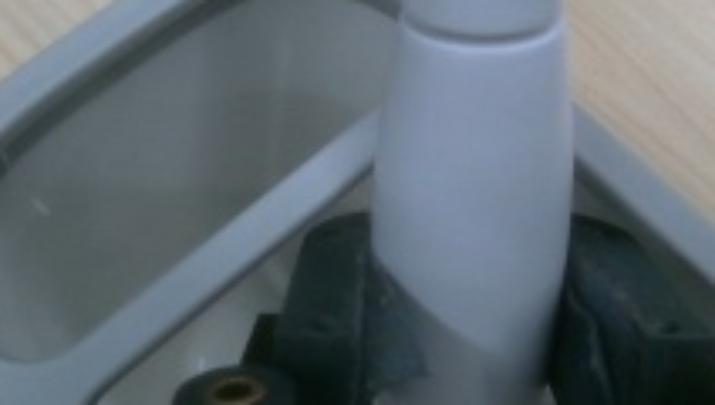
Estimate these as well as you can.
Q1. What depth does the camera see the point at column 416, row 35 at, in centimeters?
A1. 7.8 centimeters.

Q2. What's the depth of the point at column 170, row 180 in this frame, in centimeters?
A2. 12.0 centimeters.

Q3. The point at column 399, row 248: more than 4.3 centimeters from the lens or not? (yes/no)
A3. Yes.

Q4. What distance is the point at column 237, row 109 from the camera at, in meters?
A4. 0.120 meters.

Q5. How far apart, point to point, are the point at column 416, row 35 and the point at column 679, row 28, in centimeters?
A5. 17.7 centimeters.

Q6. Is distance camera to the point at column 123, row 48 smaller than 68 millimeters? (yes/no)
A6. No.

